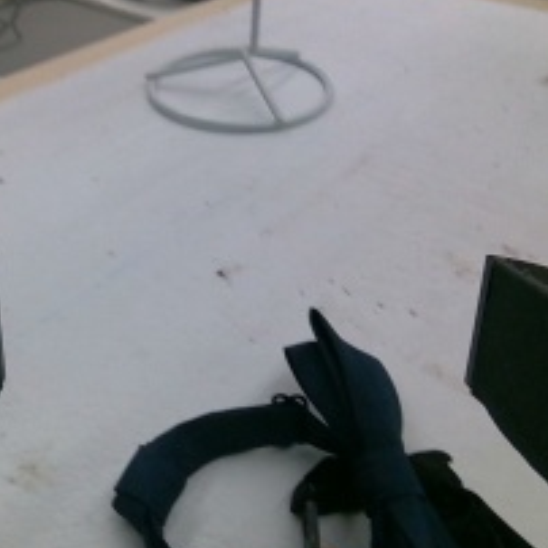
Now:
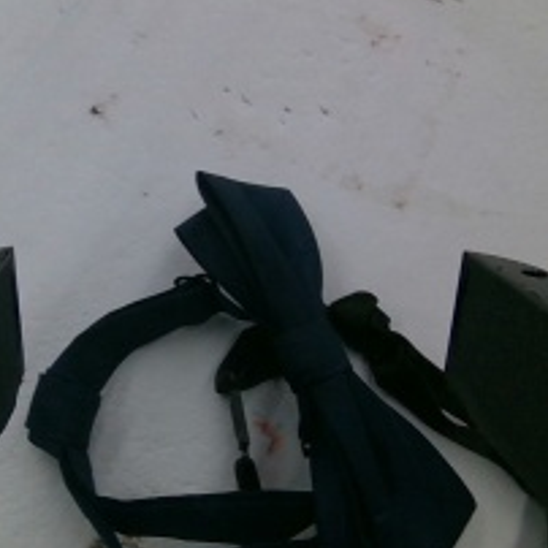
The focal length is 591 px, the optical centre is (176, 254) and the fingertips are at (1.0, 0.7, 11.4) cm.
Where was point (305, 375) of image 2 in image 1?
[383, 492]
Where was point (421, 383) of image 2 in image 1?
[494, 544]
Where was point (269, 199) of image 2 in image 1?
[364, 357]
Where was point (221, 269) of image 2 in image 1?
[317, 388]
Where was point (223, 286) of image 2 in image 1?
[315, 406]
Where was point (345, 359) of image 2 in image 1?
[421, 487]
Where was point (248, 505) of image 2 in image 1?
out of view
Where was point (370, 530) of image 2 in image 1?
out of view
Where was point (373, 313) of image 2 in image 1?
[446, 470]
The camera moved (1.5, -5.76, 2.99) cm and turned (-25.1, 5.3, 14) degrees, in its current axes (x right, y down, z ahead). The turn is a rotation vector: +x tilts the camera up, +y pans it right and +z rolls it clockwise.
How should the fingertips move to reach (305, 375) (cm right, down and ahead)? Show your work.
Match in image 1: (383, 492)
Lens distortion: small
Without the rotation = (383, 492) rotated by (25.1, -5.3, -14) degrees = (330, 176)
Parallax in y = 176 − 375 = -199 px
Pixels from centre = 176 − 254 = -78 px
Depth = (focal length × move down − pixels from centre × move ahead) ÷ parallax = (591 × (-5.76) − (-78) × 2.99) ÷ (-199) = (-3404.16 − (-233.22)) ÷ (-199) = -3170.94 ÷ (-199) = 15.9 cm
Right of the camera = (x − centre x) × depth ÷ focal length = (305 − 176) × 15.9 ÷ 591 = 3.5 cm
Down from the camera = (y − centre y) × depth ÷ focal length = (375 − 254) × 15.9 ÷ 591 = 3.3 cm
From the fingertips = (right, down, depth) − fingertips = (3.5, 3.3, 15.9) − (1.0, 0.7, 11.4) = (2.5, 2.6, 4.5) cm
Is that point where the fingertips would close? no
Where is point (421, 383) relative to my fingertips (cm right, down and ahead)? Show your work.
Match in image 1: (494, 544)
Lens distortion: small
Without the rotation = (494, 544) rotated by (25.1, -5.3, -14) degrees = (429, 194)
Parallax in y = 194 − 383 = -189 px
Pixels from centre = 194 − 254 = -60 px
Depth = (focal length × move down − pixels from centre × move ahead) ÷ parallax = (591 × (-5.76) − (-60) × 2.99) ÷ (-189) = (-3404.16 − (-179.4)) ÷ (-189) = -3224.76 ÷ (-189) = 17.1 cm
Right of the camera = (x − centre x) × depth ÷ focal length = (421 − 176) × 17.1 ÷ 591 = 7.1 cm
Down from the camera = (y − centre y) × depth ÷ focal length = (383 − 254) × 17.1 ÷ 591 = 3.7 cm
From the fingertips = (right, down, depth) − fingertips = (7.1, 3.7, 17.1) − (1.0, 0.7, 11.4) = (6.1, 3.0, 5.7) cm
Is that point where the fingertips would close? no
